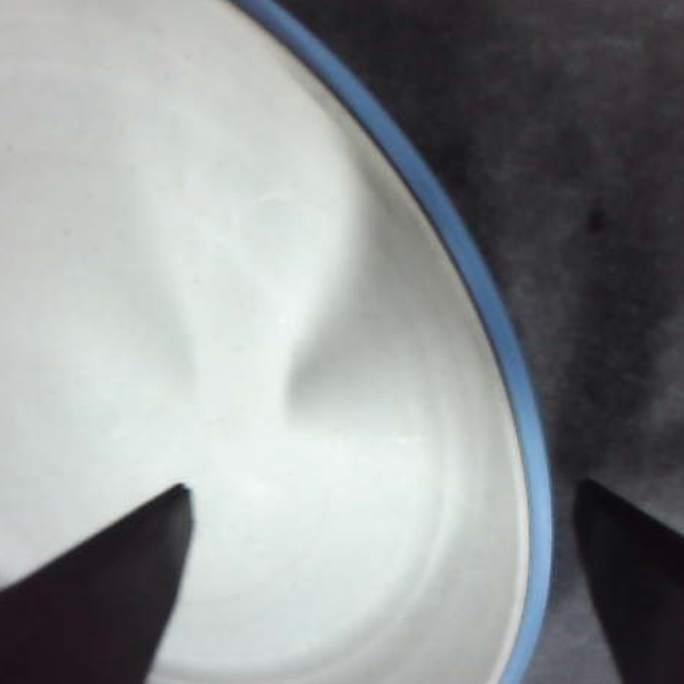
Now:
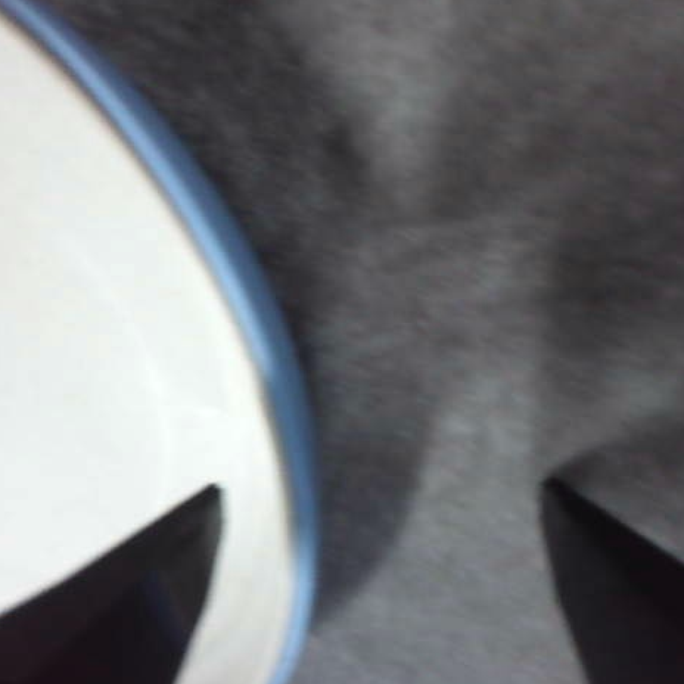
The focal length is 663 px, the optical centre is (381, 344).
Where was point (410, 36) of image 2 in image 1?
out of view
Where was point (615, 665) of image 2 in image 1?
on the gripper
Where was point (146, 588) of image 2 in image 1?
on the gripper
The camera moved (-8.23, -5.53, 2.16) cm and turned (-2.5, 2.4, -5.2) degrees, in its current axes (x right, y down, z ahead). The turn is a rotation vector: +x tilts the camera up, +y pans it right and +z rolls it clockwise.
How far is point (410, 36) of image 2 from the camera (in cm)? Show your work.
Match in image 1: out of view, so can't triangulate
Depth ~ 9.9 cm
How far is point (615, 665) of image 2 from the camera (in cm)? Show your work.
Match in image 1: it moves with the camera, so can't triangulate
Depth ~ 9.3 cm
